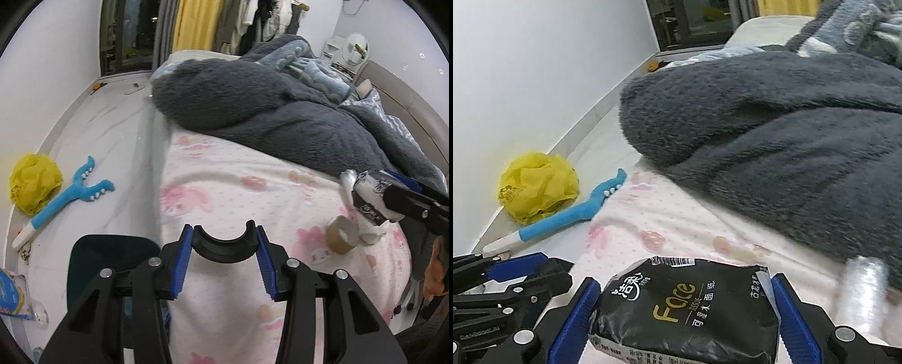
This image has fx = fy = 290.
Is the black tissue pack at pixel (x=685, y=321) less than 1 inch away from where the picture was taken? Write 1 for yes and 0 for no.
0
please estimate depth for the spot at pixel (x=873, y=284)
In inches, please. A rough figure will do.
6 inches
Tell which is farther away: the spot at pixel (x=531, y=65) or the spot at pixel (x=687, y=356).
the spot at pixel (x=531, y=65)
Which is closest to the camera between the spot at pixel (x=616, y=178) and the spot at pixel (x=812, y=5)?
the spot at pixel (x=616, y=178)
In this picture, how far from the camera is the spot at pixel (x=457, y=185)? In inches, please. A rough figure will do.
33 inches
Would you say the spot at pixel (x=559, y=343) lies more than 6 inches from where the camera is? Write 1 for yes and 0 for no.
0
